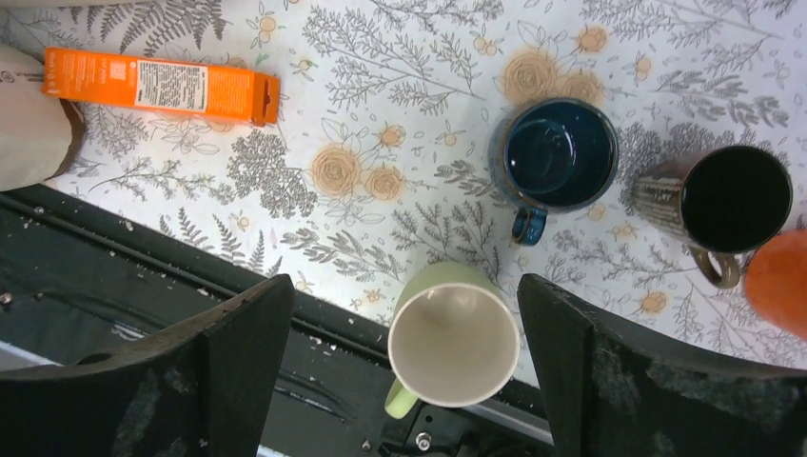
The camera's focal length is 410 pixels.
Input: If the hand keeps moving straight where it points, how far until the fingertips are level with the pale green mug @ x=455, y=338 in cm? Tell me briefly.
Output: It's 6.1 centimetres.
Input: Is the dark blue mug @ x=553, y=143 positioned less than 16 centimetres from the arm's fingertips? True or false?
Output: False.
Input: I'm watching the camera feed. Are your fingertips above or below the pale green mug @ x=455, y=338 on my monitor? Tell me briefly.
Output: In the camera image, the fingertips are above the pale green mug @ x=455, y=338.
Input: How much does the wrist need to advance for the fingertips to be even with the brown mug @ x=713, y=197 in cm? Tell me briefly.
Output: About 13.2 centimetres, forward only.
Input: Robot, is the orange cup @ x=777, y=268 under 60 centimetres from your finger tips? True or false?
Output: True.
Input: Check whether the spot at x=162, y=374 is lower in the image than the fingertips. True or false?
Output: True.
